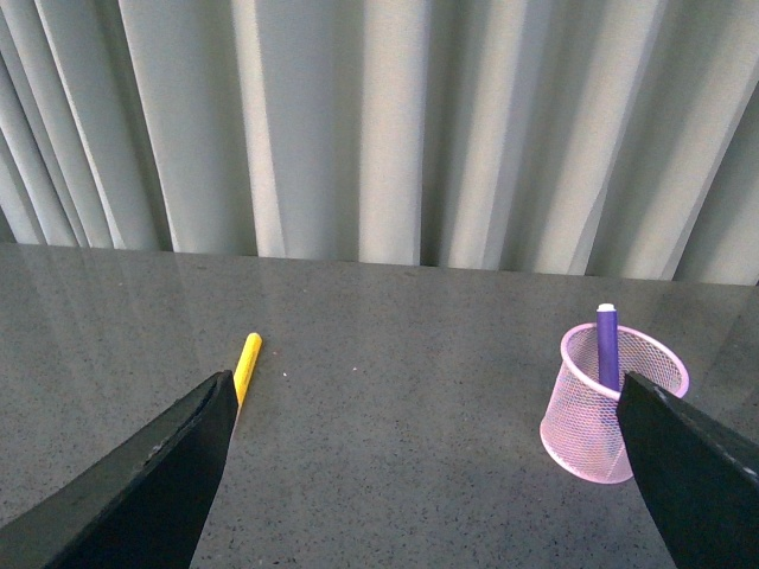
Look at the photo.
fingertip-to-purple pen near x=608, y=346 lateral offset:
right 17 cm
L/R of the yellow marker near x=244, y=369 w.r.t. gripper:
left
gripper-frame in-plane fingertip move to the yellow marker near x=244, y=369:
left 14 cm, then down 22 cm
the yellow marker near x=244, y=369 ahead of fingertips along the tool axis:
28 cm
